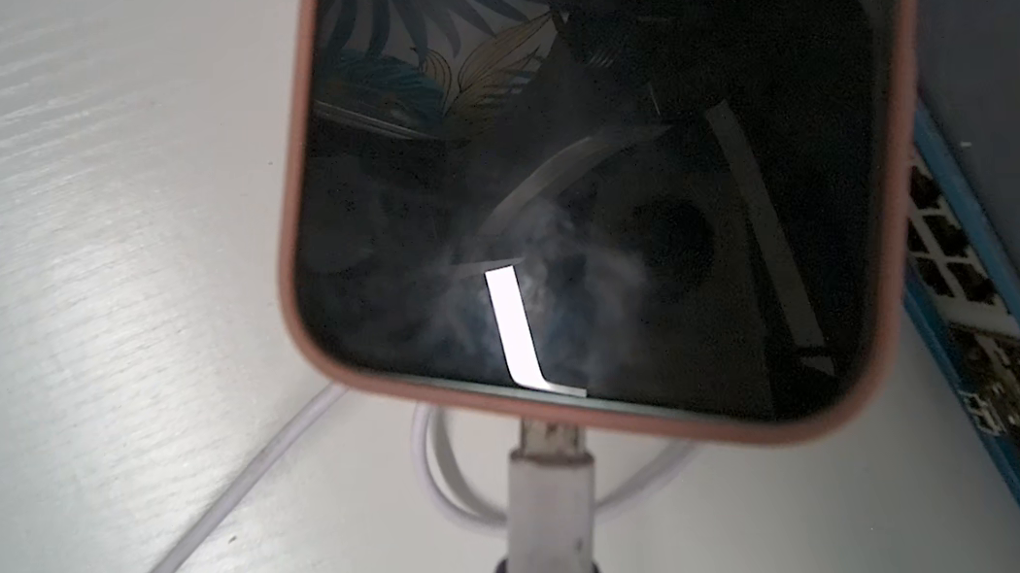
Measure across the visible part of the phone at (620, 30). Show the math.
True size ≈ 7.3 cm
Edge pixels: (301, 10), (912, 49)
Apparent size = sqrt((912 - 301)^2 + (49 - 10)^2) = 612 px
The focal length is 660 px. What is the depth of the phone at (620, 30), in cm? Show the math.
Distance from the camera = focal length * true size / apparent size = 660 * 7.3 / 612 = 7.9 cm
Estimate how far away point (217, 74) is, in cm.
16.1
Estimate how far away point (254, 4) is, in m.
0.162
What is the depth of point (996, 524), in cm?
20.5
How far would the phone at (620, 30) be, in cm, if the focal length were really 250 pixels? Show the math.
Distance from the camera = focal length * true size / apparent size = 250 * 7.3 / 612 = 3.0 cm
